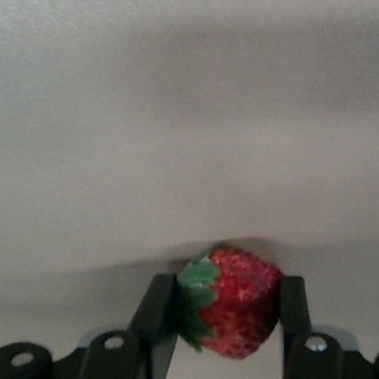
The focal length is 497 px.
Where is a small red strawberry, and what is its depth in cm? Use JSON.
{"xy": [230, 302], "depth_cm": 14.4}
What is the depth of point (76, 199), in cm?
16.1
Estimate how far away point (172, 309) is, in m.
0.150
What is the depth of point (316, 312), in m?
0.177
